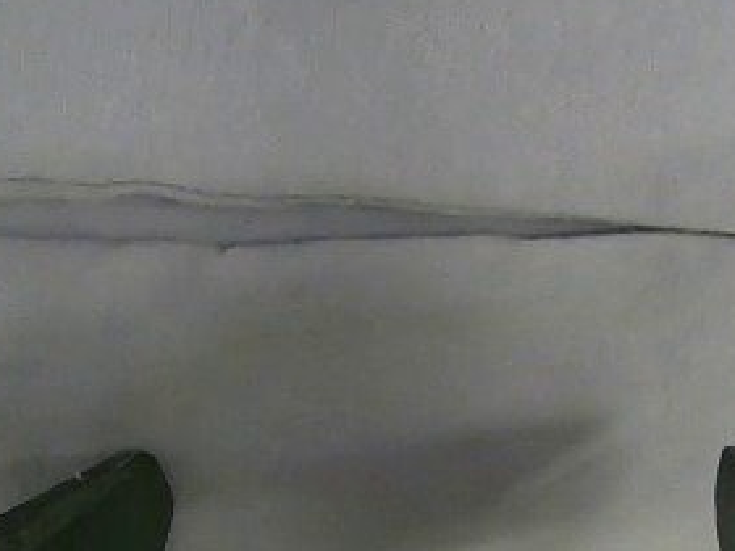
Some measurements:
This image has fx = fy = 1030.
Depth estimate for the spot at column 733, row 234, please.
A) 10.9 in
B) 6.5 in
B) 6.5 in
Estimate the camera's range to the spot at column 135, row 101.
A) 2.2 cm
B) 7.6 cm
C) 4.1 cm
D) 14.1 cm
D) 14.1 cm
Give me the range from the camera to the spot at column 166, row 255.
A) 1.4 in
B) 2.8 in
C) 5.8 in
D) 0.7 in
C) 5.8 in
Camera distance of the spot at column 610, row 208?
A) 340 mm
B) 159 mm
B) 159 mm
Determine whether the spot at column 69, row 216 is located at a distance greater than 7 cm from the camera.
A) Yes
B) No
A) Yes
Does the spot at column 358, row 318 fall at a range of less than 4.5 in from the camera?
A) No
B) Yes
A) No
